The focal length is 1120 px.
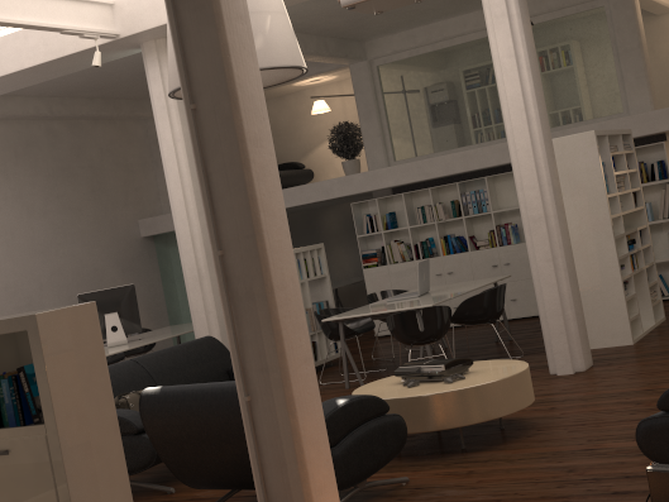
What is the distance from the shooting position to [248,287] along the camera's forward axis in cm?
709

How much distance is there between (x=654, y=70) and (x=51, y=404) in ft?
59.2

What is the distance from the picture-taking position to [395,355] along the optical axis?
56.8 ft

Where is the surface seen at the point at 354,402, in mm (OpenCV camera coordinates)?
(149, 1135, 8399)

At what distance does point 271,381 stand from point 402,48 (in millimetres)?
13855

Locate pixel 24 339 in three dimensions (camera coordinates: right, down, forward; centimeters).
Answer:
(-196, 56, 703)

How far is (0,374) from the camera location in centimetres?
666

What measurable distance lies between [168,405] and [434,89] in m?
12.7

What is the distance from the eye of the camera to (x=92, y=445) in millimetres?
6618

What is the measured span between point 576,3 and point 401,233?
496cm

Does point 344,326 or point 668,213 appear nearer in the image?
point 344,326

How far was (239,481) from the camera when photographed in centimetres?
839

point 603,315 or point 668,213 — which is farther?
point 668,213

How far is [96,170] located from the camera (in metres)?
21.2

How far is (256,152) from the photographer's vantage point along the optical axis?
7.12 metres

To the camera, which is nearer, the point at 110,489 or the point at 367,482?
the point at 110,489

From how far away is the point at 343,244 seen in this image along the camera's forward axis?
25483 millimetres

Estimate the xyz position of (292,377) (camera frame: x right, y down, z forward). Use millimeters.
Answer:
(-266, 801, 7091)

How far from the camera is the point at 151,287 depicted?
2210 centimetres

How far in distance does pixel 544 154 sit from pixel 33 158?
34.2ft

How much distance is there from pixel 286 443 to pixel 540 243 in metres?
6.33

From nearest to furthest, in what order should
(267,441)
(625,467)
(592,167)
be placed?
(267,441), (625,467), (592,167)

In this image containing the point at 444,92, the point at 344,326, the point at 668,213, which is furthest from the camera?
the point at 444,92
